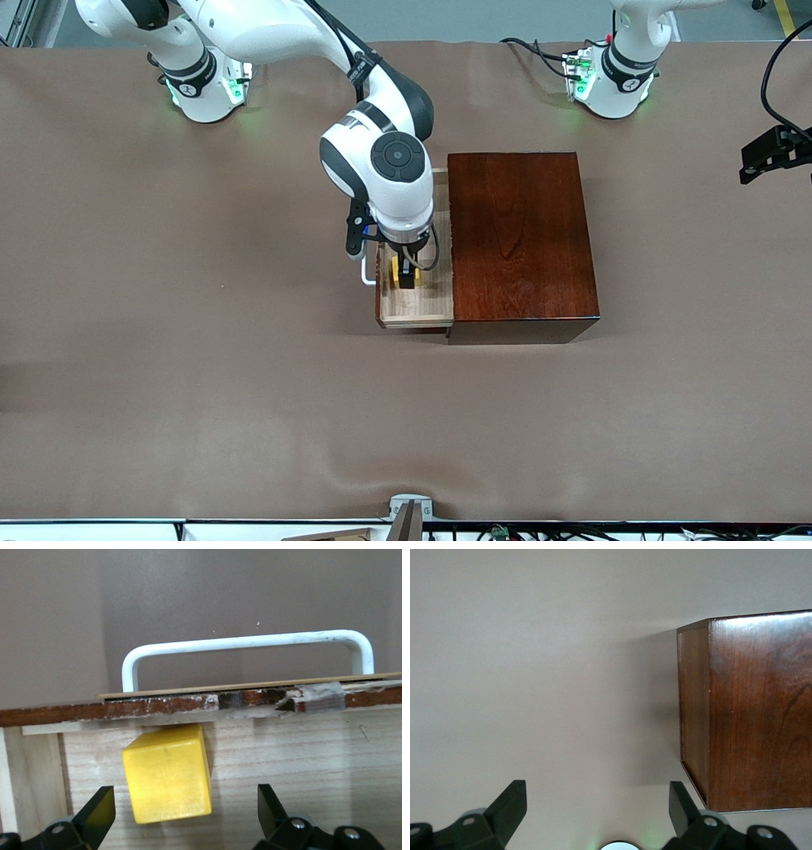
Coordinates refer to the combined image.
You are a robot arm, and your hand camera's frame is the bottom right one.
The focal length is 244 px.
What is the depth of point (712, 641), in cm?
37.7
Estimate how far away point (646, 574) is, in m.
0.552
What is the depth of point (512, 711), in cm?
63.1
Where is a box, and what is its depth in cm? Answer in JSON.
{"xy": [749, 712], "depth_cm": 39.8}
